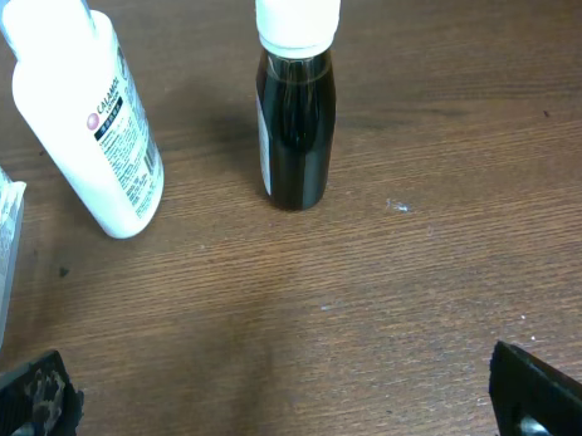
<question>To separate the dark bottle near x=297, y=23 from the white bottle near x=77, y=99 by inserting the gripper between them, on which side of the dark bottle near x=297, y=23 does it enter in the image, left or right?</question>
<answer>Left</answer>
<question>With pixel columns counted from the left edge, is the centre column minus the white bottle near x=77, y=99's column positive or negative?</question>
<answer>Positive</answer>
